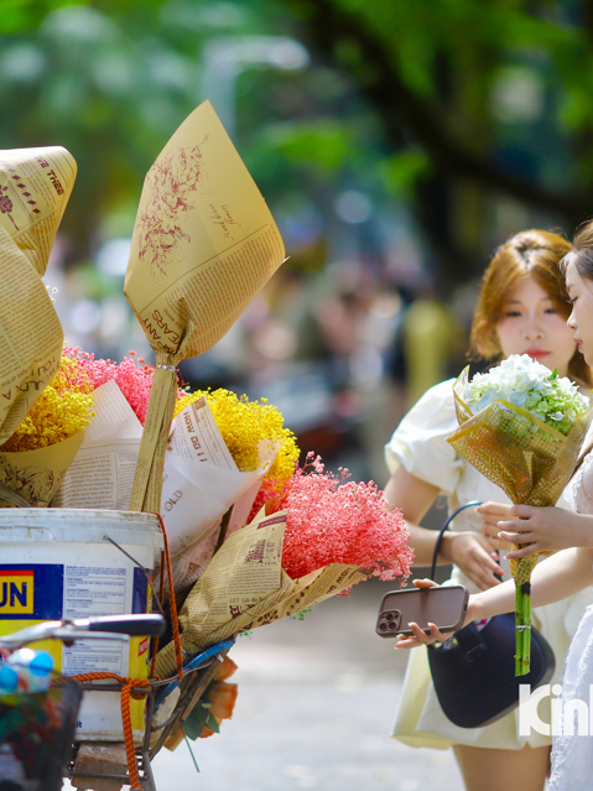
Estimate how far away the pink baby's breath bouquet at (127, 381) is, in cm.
511.7
